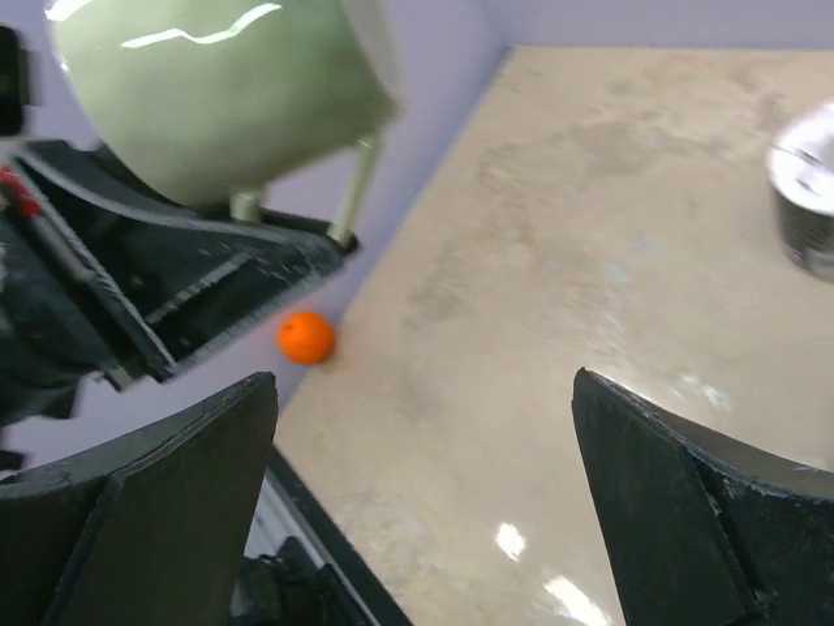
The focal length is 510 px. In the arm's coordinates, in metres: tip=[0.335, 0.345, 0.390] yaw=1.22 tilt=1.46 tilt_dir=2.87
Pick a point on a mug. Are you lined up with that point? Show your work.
Mug: at (215, 97)
Spot straight below the gripper: (692, 542)
Error right in the picture ≈ -0.024 m
Error up in the picture ≈ 0.071 m
Picture right, in the arm's axes = (cos(yaw), sin(yaw)) = (cos(1.22), sin(1.22)) = (0.344, 0.939)
Picture up, in the arm's axes = (-sin(yaw), cos(yaw)) = (-0.939, 0.344)
Move = error right × picture right + error up × picture up = -0.024 × (0.344, 0.939) + 0.071 × (-0.939, 0.344) = (-0.075, 0.002) m
New position = tip + move = (0.335, 0.345) + (-0.075, 0.002) = (0.260, 0.347) m
Length of the move = √((-0.075)² + 0.002²) = 0.075 m
Lined up (within 0.02 m)? 0.075 ≥ 0.02, so no
